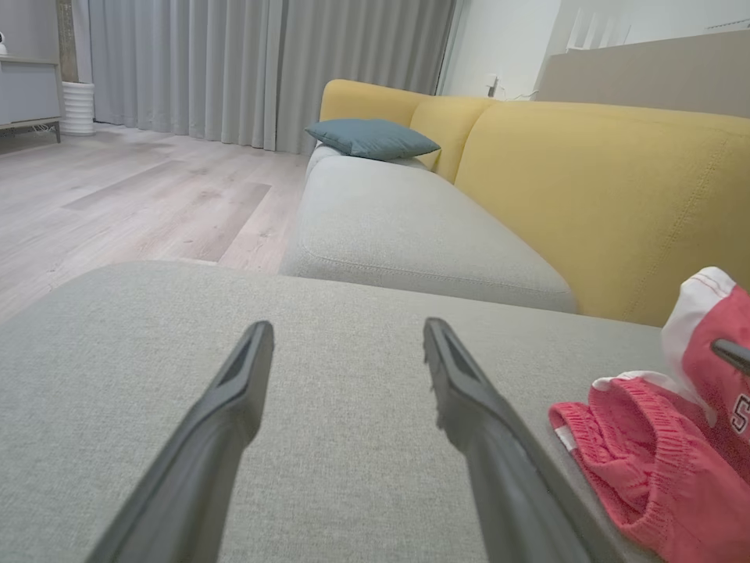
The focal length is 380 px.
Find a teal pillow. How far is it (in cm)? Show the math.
Pixel: (375, 139)
Edge pixels: (318, 139), (430, 139)
Size in the image = 430 - 318 = 112 px
Real size ≈ 51.9 cm
Depth = focal length × real size / size in the image = 380 × 51.9 / 112 = 176.1 cm
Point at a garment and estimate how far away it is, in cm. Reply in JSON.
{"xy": [708, 456], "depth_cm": 20.6}
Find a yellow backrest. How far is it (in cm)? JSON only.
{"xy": [646, 194], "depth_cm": 64.1}
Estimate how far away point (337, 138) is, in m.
1.698
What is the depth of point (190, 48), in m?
3.234
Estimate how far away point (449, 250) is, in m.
0.723
